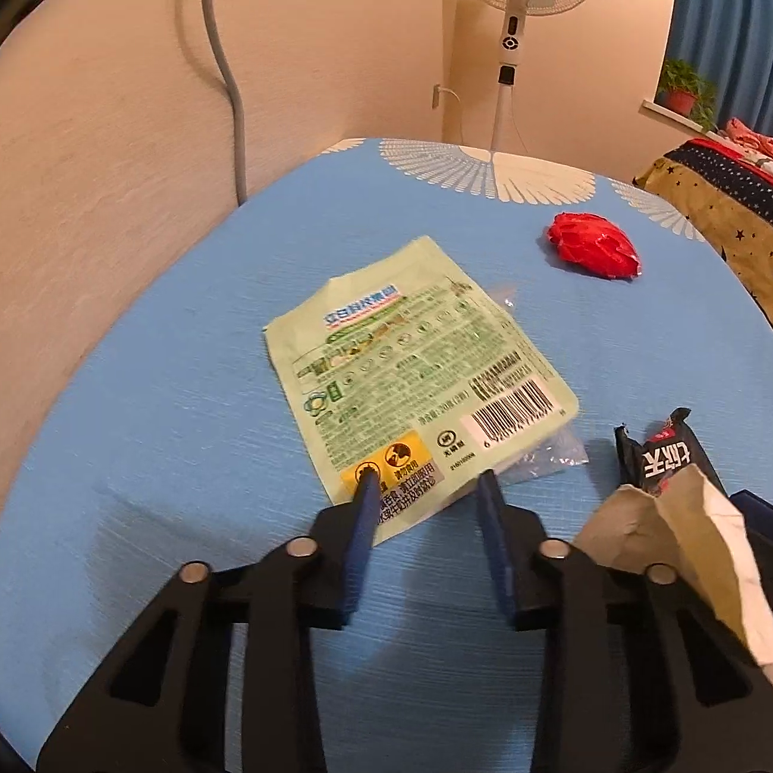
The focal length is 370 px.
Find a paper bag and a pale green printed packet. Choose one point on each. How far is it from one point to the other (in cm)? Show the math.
Paper bag: pixel (698, 536), depth ~ 6.5 cm
Pale green printed packet: pixel (418, 369), depth ~ 15.0 cm
Gap across the image ~ 8.1 cm
Depth gap = 15.0 - 6.5 = 8.5 cm
Straight-line distance = sqrt(gap across the image**2 + depth gap**2) = sqrt(8.1**2 + 8.5**2) = 11.7 cm
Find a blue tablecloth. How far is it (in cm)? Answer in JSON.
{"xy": [192, 417], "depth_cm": 13.4}
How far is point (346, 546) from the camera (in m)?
0.082
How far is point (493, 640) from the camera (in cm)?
9.5
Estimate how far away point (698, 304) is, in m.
0.227
